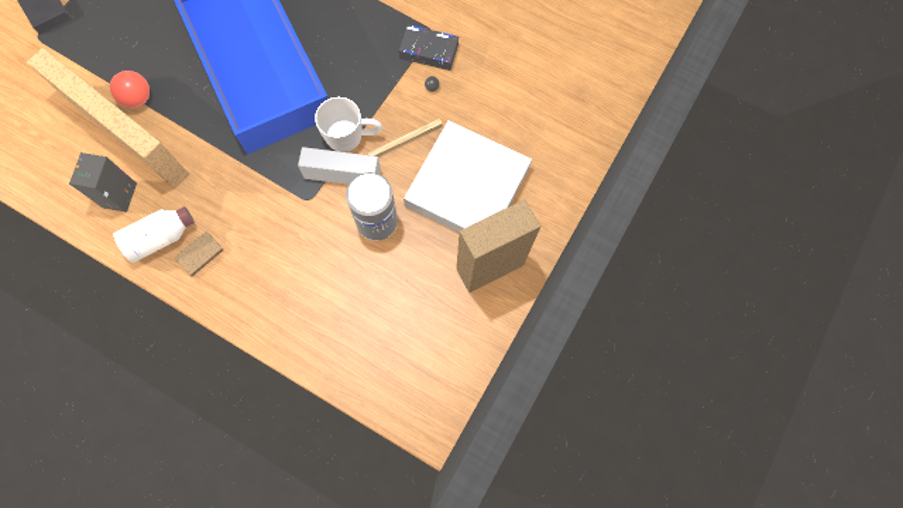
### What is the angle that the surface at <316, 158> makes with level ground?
Approx. 0 degrees

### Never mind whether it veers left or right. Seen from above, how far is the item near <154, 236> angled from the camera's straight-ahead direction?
Approx. 57 degrees

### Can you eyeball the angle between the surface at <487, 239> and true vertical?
Approx. 90 degrees

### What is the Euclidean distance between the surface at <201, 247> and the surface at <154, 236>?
Approx. 6.8 centimetres

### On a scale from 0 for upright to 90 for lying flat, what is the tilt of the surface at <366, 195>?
Approx. 90 degrees

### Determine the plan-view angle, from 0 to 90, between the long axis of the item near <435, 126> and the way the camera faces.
Approx. 59 degrees

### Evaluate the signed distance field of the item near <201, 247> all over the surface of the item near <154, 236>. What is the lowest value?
Approx. 1.6 centimetres

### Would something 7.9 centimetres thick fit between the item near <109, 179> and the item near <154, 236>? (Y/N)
N

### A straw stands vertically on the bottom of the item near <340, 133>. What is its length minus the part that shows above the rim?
Approx. 6.3 centimetres

